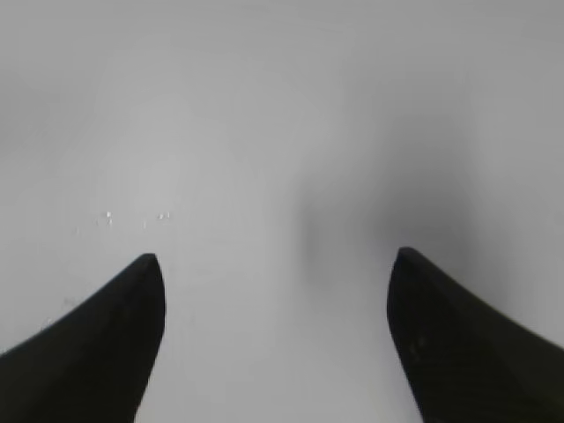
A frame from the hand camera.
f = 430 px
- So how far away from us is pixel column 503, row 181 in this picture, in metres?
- 0.291 m or so.
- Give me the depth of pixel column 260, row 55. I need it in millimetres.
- The camera is 275 mm from pixel column 260, row 55.
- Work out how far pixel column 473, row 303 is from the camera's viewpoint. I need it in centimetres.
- Depth: 9.1 cm.
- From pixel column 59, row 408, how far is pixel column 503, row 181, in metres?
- roughly 0.292 m
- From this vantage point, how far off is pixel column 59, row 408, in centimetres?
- It's 6.4 cm away.
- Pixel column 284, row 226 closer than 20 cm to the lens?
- no
